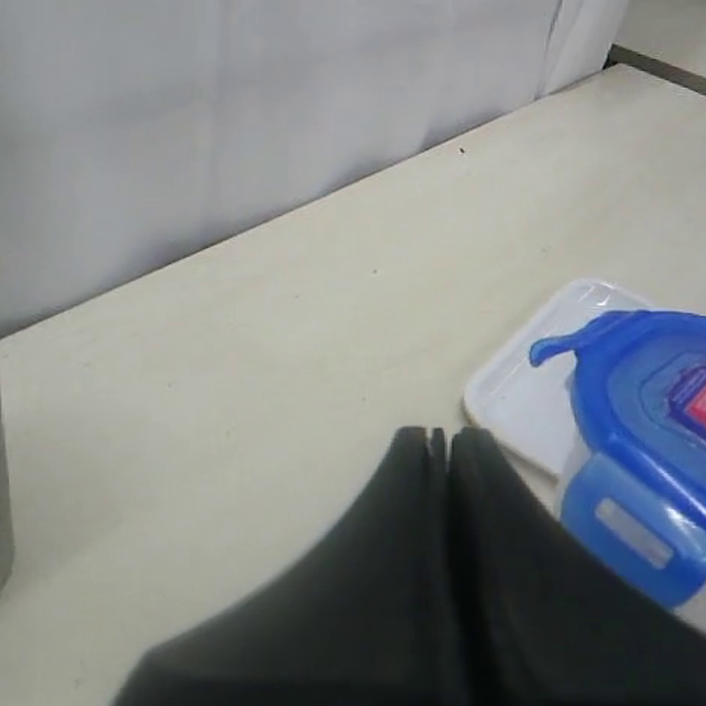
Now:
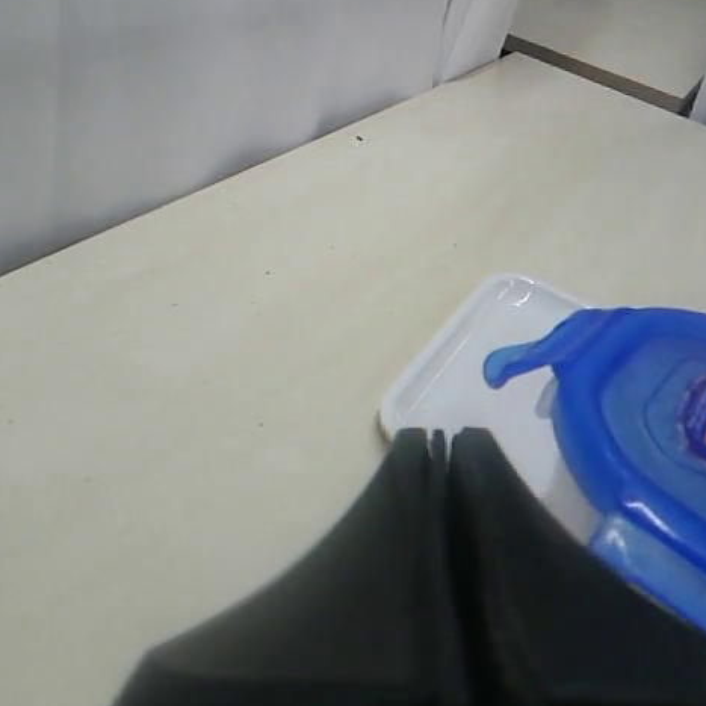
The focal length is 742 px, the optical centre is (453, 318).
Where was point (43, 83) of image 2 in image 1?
[201, 110]
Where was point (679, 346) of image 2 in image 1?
[682, 342]
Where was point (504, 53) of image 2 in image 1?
[608, 65]
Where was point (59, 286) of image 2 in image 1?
[207, 277]
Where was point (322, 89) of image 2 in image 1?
[431, 107]
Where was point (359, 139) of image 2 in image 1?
[461, 151]
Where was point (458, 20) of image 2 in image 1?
[561, 37]
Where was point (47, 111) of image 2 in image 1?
[203, 132]
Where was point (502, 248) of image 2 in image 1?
[588, 255]
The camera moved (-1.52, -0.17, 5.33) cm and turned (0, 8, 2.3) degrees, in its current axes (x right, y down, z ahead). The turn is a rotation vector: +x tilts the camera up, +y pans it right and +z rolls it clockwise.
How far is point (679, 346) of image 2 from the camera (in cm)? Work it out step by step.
Same point in image 1: (682, 342)
Lens distortion: small
Corrected for the turn = (682, 342) rotated by (0, -8, -2.3) degrees = (573, 334)
Disparity in x = 573 - 679 = -106 px
Pixels from centre = 573 - 453 = 120 px
Depth = (focal length * move right - pixels from centre * move ahead) / disparity = (742 * (-1.52) - 120 * 5.33) / (-106) = (-1127.84 - 639.6) / (-106) = -1767.44 / (-106) = 16.7 cm
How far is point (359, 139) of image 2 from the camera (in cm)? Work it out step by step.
Same point in image 1: (461, 151)
Lens distortion: small
Corrected for the turn = (461, 151) rotated by (0, -8, -2.3) degrees = (350, 151)
Disparity in y = 151 - 139 = 12 px
Pixels from centre = 151 - 318 = -167 px
Depth = (focal length * move down - pixels from centre * move ahead) / disparity = (742 * (-0.17) - (-167) * 5.33) / 12 = (-126.14 - (-890.11)) / 12 = 763.97 / 12 = 63.7 cm
